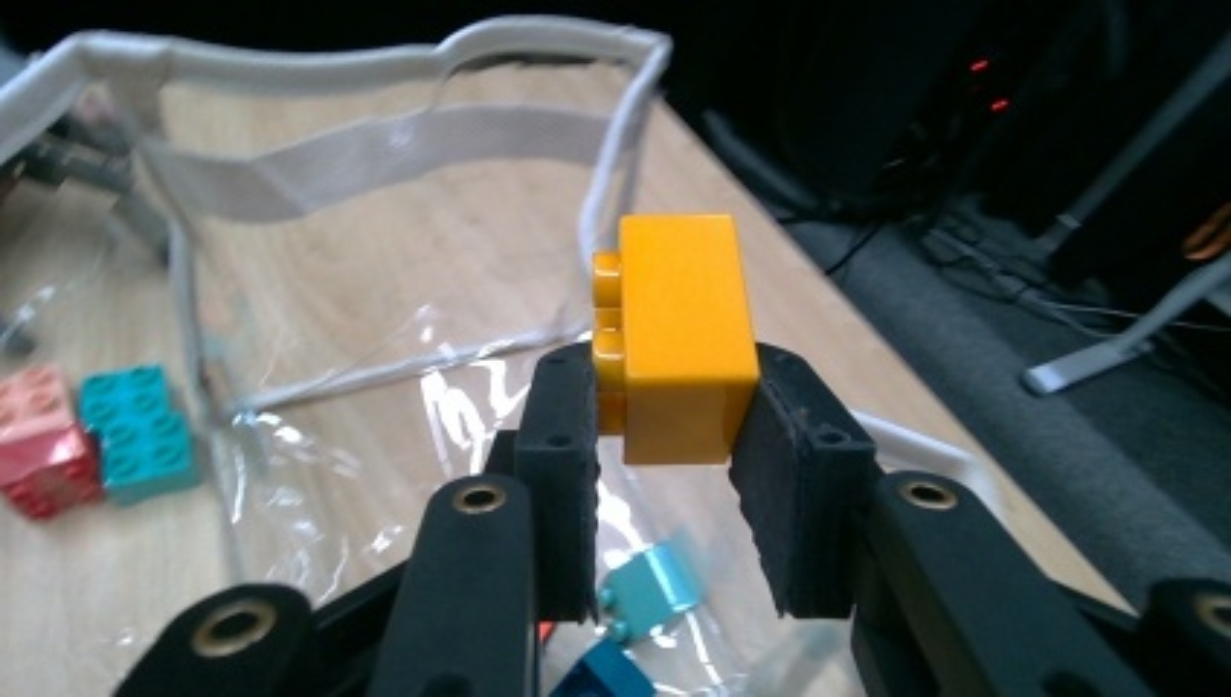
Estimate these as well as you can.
Applying a synthetic depth-of-field filter focused right near the lens, which would lose less detail, the orange brick near (677,338) or the teal brick near (651,582)?
Answer: the orange brick
If they were exactly equal in size, which would fill less of the frame: the orange brick near (677,338) or the teal brick near (651,582)?
Answer: the teal brick
With y growing downward, would a filter keeping objects whose y is smaller than the y of the orange brick near (677,338) keep the teal brick near (651,582)?
Answer: no
